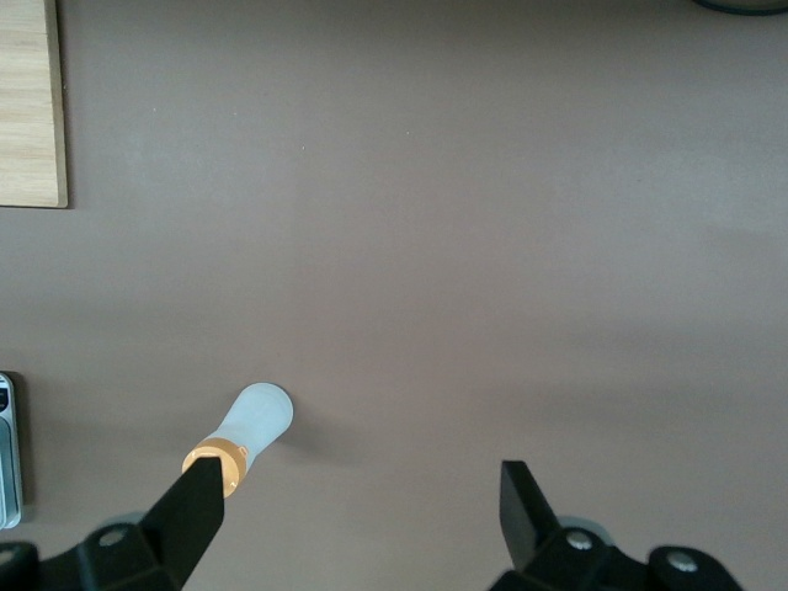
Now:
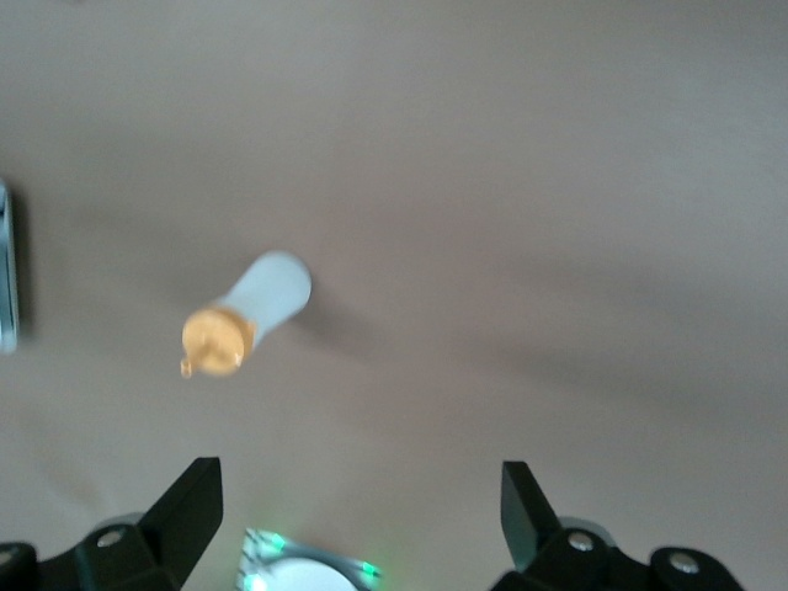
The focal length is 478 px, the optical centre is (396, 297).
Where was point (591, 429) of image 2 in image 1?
[574, 480]
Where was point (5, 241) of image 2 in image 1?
[8, 427]
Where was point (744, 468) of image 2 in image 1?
[722, 484]
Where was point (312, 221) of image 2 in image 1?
[281, 349]
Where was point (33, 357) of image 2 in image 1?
[38, 538]
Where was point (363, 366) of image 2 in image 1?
[354, 470]
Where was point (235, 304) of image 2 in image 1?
[224, 436]
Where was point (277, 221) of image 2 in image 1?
[252, 355]
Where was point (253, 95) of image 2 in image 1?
[214, 257]
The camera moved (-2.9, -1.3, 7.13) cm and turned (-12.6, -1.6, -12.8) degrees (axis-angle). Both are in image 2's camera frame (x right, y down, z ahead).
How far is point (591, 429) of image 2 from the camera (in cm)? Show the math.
In image 1: (574, 480)
Lens distortion: small
With the camera's turn undone = (574, 480) rotated by (12.6, 1.6, 12.8) degrees = (546, 403)
Parallax in x = 546 - 591 = -45 px
Pixels from centre = 546 - 396 = 150 px
Depth = (focal length * move right - pixels from centre * move ahead) / parallax = (478 * (-2.9) - 150 * 7.13) / (-45) = (-1386.2 - 1069.5) / (-45) = -2455.7 / (-45) = 54.6 cm
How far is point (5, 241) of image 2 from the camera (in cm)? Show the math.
In image 1: (8, 427)
Lens distortion: small
With the camera's turn undone = (8, 427) rotated by (12.6, 1.6, 12.8) degrees = (28, 235)
Parallax in x = 28 - 5 = 23 px
Pixels from centre = 28 - 396 = -368 px
Depth = (focal length * move right - pixels from centre * move ahead) / parallax = (478 * (-2.9) - (-368) * 7.13) / 23 = (-1386.2 - (-2623.84)) / 23 = 1237.64 / 23 = 53.8 cm
